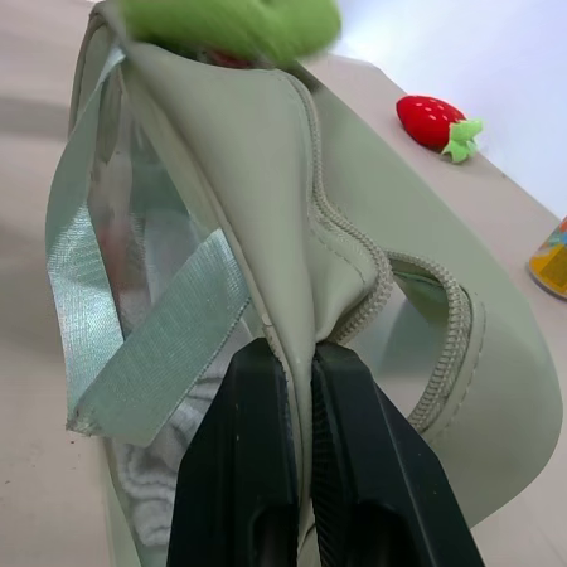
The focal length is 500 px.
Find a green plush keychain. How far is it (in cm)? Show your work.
Pixel: (279, 32)
Endpoints: (129, 32), (338, 32)
Span in the image = 338 − 129 = 209 px
Physical span ≈ 6.4 cm
Depth = focal length × physical span / span in the image = 500 × 6.4 / 209 = 15.3 cm
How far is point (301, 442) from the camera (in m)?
0.079
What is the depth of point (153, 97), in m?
0.129
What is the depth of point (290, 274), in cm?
9.2
